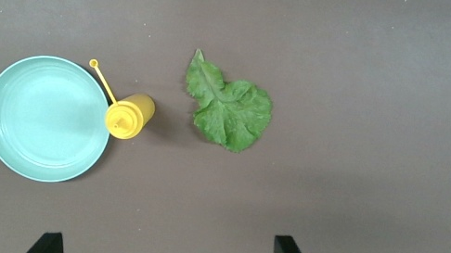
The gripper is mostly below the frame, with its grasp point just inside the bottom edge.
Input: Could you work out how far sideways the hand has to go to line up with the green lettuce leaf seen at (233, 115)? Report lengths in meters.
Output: That's 0.075 m to the right.
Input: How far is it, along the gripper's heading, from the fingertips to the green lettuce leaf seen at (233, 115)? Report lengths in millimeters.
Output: About 408 mm.
